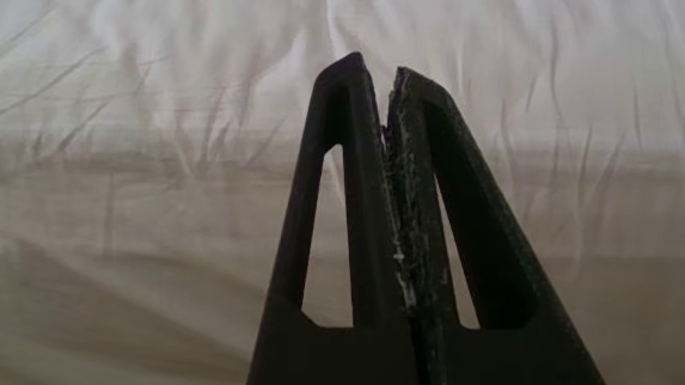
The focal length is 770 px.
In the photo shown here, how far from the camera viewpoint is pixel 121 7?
1.394 feet

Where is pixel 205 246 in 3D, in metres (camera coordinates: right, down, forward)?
(-0.073, 0.028, 0.411)

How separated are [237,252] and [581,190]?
179mm

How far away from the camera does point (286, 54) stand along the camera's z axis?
40.5cm

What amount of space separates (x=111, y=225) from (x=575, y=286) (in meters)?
0.25

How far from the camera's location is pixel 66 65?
402mm

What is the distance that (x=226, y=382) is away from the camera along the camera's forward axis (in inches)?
19.32

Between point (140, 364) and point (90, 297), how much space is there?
64mm

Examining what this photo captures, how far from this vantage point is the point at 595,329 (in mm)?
439

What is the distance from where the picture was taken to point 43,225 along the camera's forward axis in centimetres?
41.2

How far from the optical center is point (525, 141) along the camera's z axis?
382 millimetres

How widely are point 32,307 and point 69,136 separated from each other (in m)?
0.11

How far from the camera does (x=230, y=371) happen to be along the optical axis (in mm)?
480

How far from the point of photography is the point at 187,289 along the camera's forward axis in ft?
1.41

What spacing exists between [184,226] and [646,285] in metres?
0.25

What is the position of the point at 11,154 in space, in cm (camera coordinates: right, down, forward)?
(-17.2, -2.0, 39.7)

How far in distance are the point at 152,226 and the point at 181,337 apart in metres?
0.08

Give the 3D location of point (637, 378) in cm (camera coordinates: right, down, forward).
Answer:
(17.3, 10.9, 46.6)
